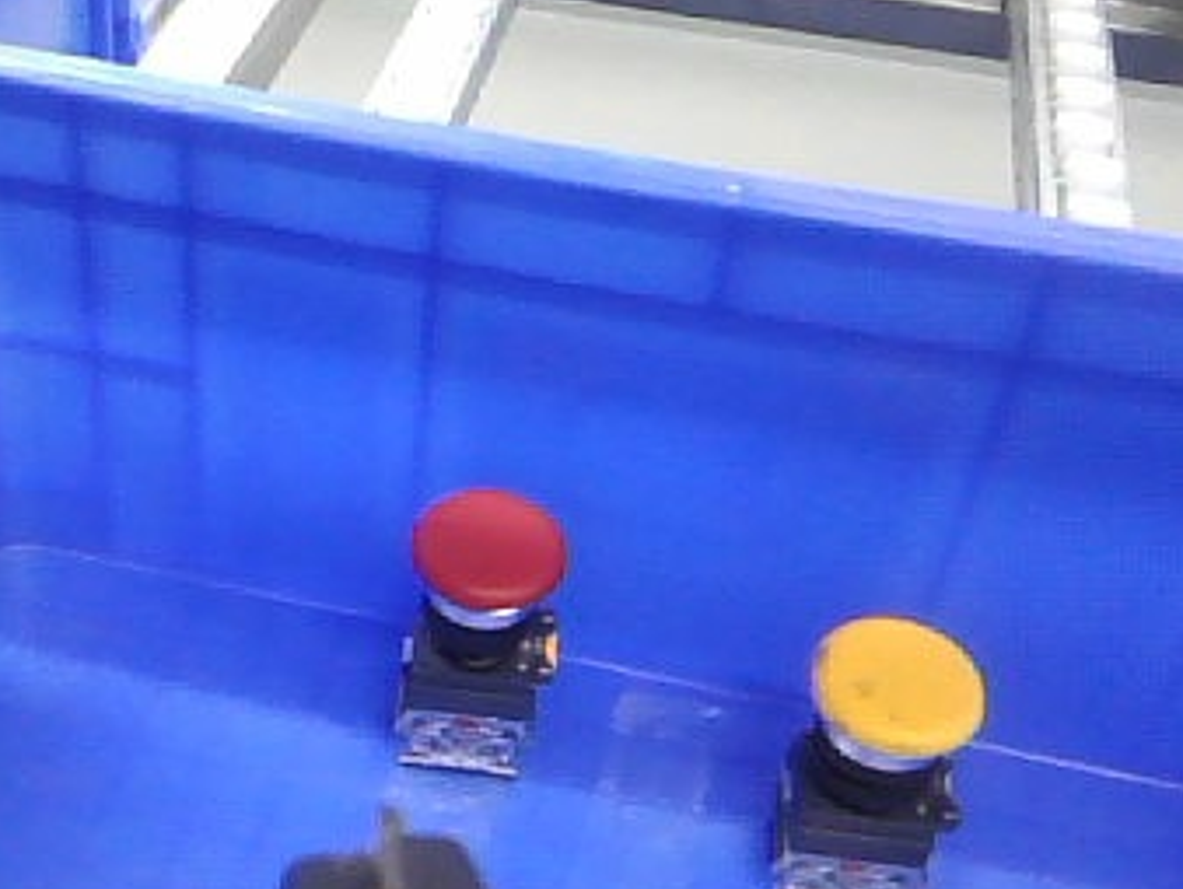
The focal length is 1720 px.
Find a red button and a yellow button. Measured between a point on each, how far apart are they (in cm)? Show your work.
Red button: at (488, 551), depth ≈ 42.5 cm
Yellow button: at (890, 684), depth ≈ 39.7 cm
Offset across the image ≈ 9.5 cm
Depth offset = 42.5 − 39.7 = 2.8 cm
Distance = √(offset across the image² + depth offset²) = √(9.5² + 2.8²) = 9.9 cm
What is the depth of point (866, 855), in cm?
42.4
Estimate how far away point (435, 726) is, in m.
0.460
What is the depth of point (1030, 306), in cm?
39.4
